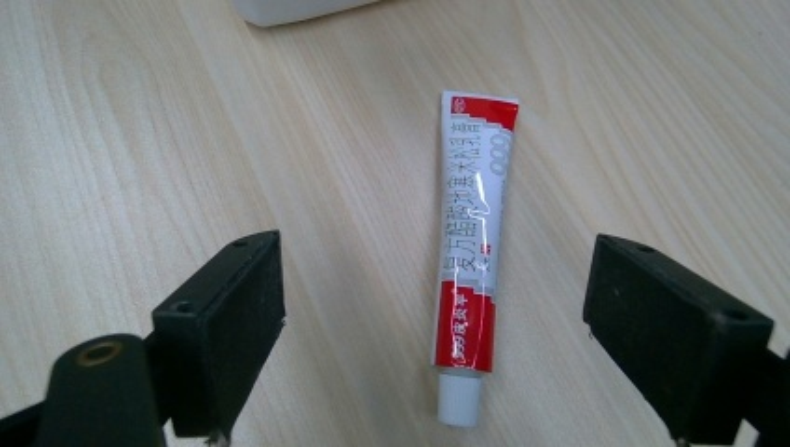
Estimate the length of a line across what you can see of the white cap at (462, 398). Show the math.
Actual size: about 1.4 cm
Opposite edges: (438, 398), (479, 398)
Size in the image = 479 - 438 = 41 px
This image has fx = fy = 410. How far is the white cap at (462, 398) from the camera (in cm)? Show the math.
Distance = focal length * actual size / size in the image = 410 * 1.4 / 41 = 14.0 cm
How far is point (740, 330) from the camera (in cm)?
6.2
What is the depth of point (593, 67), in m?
0.203
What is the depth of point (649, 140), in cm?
19.7
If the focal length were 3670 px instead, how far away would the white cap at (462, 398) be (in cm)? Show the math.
Distance = focal length * actual size / size in the image = 3670 * 1.4 / 41 = 125.3 cm
